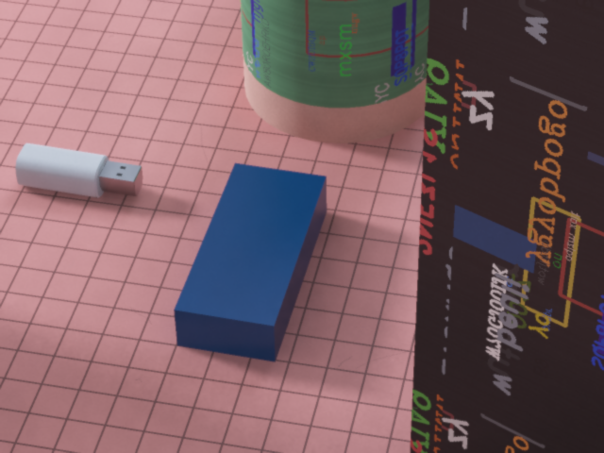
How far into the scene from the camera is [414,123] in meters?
0.571

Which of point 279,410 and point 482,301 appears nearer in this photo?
point 482,301

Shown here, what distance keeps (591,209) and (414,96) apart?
215mm

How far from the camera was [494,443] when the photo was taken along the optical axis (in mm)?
420

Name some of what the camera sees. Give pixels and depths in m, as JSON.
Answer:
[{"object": "plug", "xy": [75, 172], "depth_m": 0.538}]

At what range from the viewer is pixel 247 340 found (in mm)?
486

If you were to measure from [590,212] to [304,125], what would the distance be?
0.217m

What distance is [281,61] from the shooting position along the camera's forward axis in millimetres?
549

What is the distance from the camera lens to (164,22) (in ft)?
2.023

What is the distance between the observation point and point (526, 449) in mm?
414

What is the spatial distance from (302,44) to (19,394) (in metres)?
0.145

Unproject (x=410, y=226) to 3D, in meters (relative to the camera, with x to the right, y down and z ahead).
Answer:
(0.034, 0.000, 0.532)

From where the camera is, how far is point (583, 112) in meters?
0.340

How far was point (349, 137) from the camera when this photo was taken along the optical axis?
1.843 ft

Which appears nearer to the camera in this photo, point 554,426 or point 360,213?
point 554,426

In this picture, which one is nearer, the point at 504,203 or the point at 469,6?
the point at 469,6

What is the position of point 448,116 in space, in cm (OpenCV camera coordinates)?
(3.2, -2.4, 36.4)

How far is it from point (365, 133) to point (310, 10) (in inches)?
2.06
